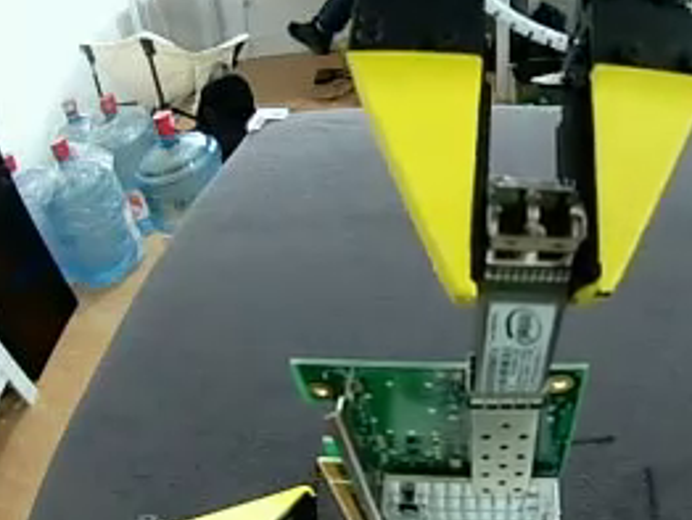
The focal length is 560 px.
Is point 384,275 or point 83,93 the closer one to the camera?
point 384,275

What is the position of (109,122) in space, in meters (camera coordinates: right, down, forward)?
(-0.870, -0.478, 1.822)

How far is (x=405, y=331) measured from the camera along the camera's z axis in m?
0.329

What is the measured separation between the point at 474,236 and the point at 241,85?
2.106 meters

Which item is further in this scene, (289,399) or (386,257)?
(386,257)

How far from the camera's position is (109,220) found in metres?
1.679

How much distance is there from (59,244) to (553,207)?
1857 mm

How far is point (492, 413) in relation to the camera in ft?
0.372

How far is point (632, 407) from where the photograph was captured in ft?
0.824

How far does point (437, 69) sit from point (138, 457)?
0.289 metres

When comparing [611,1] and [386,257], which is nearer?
[611,1]

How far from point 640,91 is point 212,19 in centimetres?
342.6

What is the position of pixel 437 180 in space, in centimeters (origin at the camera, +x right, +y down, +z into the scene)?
(1.4, -1.3, 8.9)

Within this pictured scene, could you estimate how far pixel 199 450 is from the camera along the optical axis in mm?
293

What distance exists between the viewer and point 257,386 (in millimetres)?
320

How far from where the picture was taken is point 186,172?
4.717 feet

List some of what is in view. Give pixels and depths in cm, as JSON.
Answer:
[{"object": "optical module", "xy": [526, 270], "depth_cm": 8.6}, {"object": "metal network port", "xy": [505, 439], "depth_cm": 11.9}, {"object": "network card", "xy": [437, 415], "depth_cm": 13.2}]

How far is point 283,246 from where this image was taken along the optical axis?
1.372 ft
